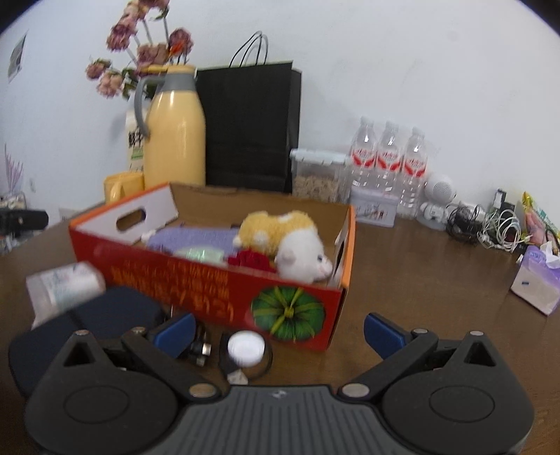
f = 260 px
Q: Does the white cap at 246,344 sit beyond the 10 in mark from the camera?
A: no
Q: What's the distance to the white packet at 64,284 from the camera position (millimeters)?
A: 182 mm
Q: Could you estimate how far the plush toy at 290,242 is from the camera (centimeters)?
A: 30.0 cm
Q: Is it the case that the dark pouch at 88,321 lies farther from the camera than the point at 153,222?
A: no
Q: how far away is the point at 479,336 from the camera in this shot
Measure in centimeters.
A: 7.1 cm
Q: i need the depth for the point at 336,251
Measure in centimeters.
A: 36.5 cm
